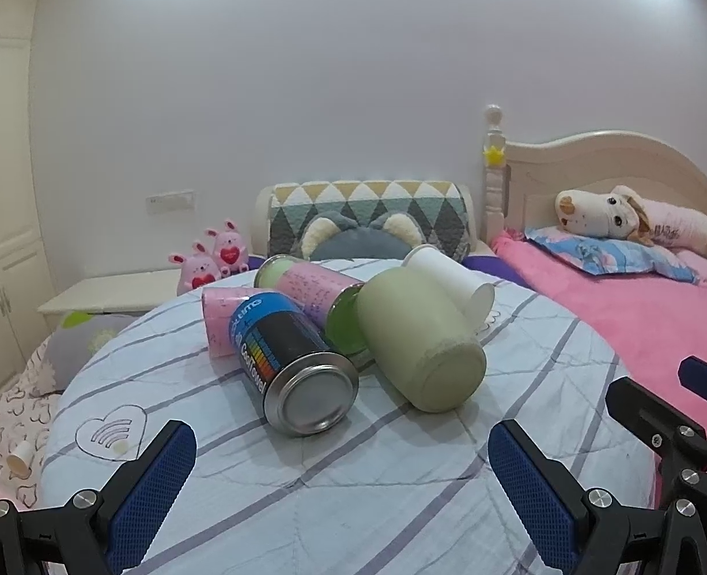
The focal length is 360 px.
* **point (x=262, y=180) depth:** 131 centimeters
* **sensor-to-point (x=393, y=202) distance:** 115 centimeters
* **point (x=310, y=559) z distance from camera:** 13 centimeters
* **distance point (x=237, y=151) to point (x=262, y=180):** 16 centimeters
